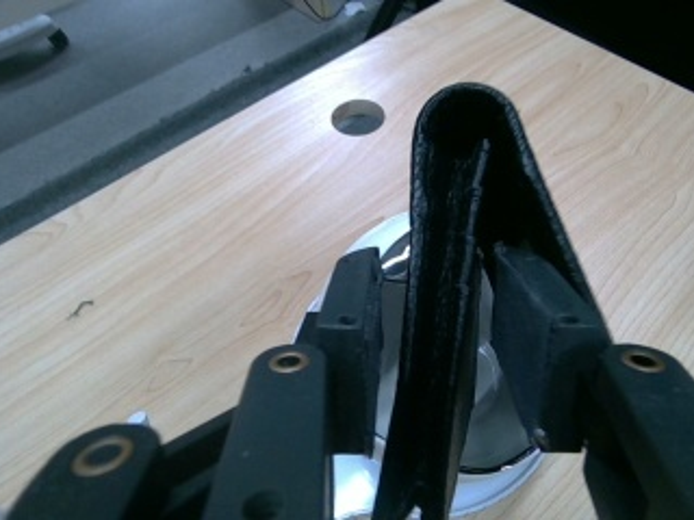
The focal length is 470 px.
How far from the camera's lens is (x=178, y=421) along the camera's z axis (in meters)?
0.298

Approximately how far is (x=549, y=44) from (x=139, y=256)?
1.448 feet

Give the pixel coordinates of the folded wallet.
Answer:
(460,250)

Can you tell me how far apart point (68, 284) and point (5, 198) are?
3.772 feet

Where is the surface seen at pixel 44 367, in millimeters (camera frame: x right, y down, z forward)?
(-199, 71, 329)

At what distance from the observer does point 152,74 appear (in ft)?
5.008

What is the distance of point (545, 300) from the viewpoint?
78 mm

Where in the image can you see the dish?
(493, 427)

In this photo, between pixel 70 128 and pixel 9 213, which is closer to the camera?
pixel 9 213

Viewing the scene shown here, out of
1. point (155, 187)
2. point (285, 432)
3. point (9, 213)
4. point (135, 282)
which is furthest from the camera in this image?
point (9, 213)

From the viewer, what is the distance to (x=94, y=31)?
168.6 centimetres

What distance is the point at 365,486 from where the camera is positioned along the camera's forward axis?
25.4cm

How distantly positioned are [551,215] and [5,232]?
4.666 feet

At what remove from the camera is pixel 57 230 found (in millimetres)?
395

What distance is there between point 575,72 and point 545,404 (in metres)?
0.466

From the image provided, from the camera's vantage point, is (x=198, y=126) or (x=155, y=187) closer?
(x=155, y=187)

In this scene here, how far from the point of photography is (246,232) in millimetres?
374

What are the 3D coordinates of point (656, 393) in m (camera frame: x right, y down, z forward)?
(0.041, 0.018, 0.058)

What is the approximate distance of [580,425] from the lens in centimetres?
7.4
